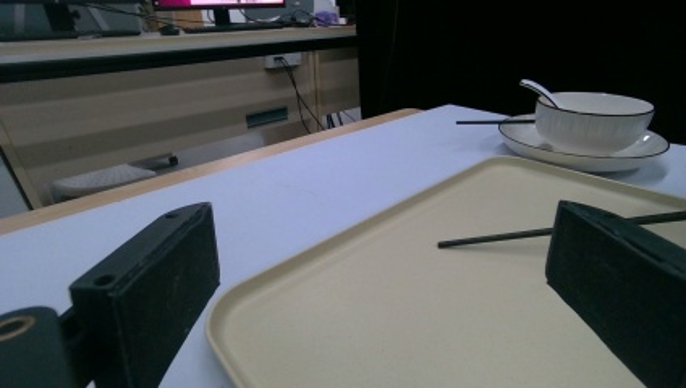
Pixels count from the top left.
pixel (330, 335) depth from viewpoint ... 20.9 centimeters
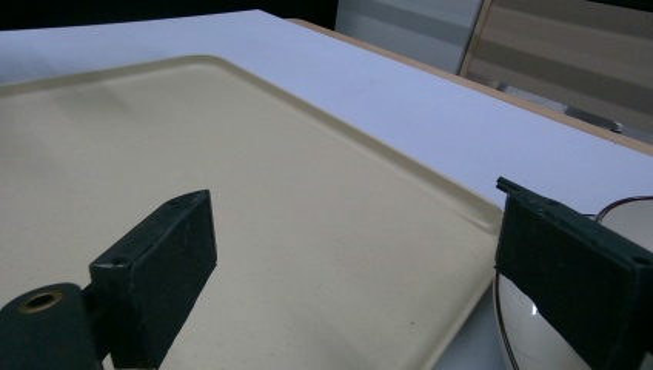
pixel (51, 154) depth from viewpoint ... 24.1 centimeters
